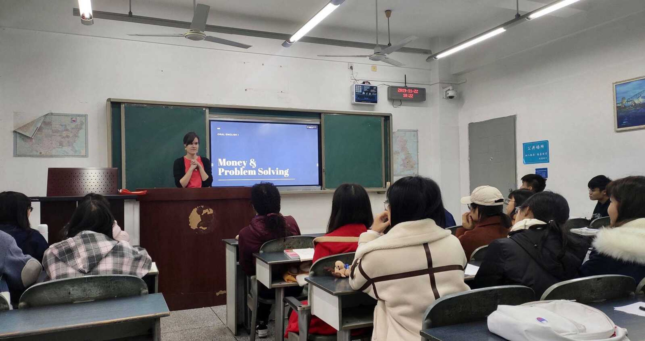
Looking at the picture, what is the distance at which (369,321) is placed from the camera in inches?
76.5

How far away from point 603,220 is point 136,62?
5.19 metres

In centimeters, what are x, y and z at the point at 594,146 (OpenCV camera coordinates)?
(316, -27, 503)

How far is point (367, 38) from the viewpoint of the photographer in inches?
258

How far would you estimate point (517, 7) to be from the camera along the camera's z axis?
16.7 feet

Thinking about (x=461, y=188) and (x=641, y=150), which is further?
(x=461, y=188)

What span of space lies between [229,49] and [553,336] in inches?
208

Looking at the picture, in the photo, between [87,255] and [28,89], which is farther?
[28,89]

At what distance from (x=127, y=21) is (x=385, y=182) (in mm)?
4070

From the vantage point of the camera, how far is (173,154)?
5273 mm

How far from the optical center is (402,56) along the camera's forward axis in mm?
6805

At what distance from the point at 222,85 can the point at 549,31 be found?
4.22 meters

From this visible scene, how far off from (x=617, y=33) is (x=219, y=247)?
4861 mm

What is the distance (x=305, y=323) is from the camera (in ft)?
6.96

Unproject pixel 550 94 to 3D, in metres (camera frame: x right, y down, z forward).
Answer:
(2.94, -0.98, 5.55)

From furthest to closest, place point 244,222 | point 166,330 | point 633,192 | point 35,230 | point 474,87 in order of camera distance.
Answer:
point 474,87, point 244,222, point 166,330, point 35,230, point 633,192

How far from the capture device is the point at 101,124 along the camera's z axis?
5035mm

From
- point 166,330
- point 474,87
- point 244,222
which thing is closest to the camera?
point 166,330

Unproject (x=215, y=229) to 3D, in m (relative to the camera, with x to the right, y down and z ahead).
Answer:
(-1.02, 0.57, 4.12)

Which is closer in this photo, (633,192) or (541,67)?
(633,192)

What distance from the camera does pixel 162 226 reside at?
3895 millimetres

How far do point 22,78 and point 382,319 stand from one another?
493 centimetres

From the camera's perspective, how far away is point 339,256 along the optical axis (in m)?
2.10
